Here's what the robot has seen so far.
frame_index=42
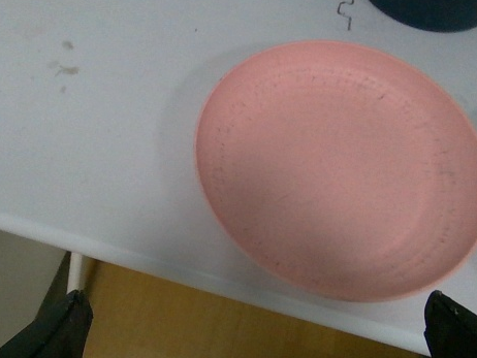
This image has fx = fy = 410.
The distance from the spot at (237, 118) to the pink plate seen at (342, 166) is 9 cm.
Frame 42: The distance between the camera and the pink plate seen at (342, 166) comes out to 34 cm.
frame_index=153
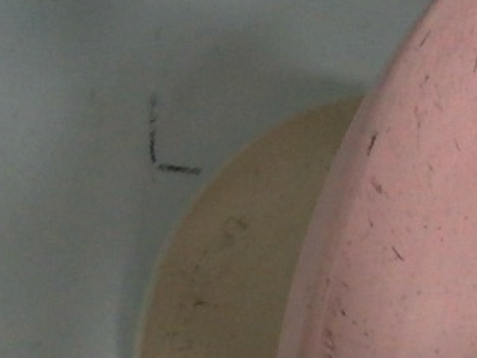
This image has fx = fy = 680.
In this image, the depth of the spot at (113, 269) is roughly 24 cm.
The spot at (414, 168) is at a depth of 14 cm.
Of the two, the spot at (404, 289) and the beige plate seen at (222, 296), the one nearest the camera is the spot at (404, 289).
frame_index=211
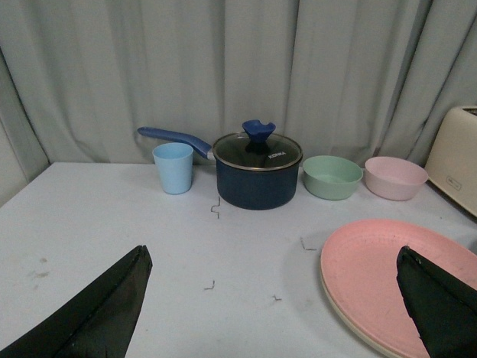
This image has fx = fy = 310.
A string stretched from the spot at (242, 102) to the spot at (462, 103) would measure 44 cm.
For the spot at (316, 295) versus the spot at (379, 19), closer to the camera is the spot at (316, 295).
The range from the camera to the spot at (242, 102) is 60 cm.
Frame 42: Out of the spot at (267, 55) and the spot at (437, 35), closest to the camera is the spot at (267, 55).
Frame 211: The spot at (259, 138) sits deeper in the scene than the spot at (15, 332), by 21 cm.
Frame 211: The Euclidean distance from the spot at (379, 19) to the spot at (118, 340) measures 62 cm.
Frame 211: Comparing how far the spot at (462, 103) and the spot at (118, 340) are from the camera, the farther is the spot at (462, 103).
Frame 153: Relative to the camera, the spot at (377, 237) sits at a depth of 13 cm.
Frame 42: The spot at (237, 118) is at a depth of 34 cm.
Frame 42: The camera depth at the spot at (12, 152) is 31 cm.
